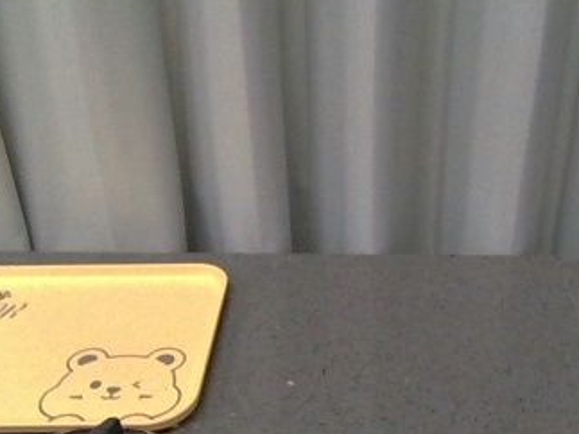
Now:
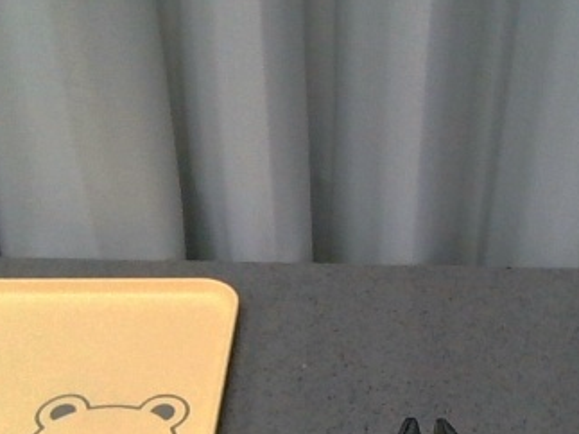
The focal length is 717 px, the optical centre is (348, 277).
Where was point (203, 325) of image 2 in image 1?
[198, 297]
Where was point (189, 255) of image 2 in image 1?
[189, 249]
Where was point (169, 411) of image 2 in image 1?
[170, 359]
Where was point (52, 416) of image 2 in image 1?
[79, 363]
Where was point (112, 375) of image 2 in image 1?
[125, 335]
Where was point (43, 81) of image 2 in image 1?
[72, 106]
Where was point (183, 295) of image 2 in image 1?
[184, 277]
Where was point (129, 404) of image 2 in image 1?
[139, 354]
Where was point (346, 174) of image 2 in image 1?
[318, 180]
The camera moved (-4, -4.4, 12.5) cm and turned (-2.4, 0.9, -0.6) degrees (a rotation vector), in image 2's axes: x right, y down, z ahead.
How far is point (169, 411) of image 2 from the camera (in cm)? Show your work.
Same point in image 1: (170, 359)
Lens distortion: small
Corrected for the turn = (170, 359) rotated by (2.4, -0.9, 0.6) degrees = (158, 327)
Shift in y = 327 - 411 = -84 px
Pixels from centre = 327 - 277 = 50 px
Depth = (focal length * move down - pixels from centre * move ahead) / shift = (717 * (-4.4) - 50 * 12.5) / (-84) = (-3154.8 - 625) / (-84) = -3779.8 / (-84) = 45.0 cm
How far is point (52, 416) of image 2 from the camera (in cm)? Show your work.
Same point in image 1: (79, 363)
Lens distortion: small
Corrected for the turn = (79, 363) rotated by (2.4, -0.9, 0.6) degrees = (66, 330)
Shift in y = 330 - 416 = -86 px
Pixels from centre = 330 - 277 = 53 px
Depth = (focal length * move down - pixels from centre * move ahead) / shift = (717 * (-4.4) - 53 * 12.5) / (-86) = (-3154.8 - 662.5) / (-86) = -3817.3 / (-86) = 44.4 cm
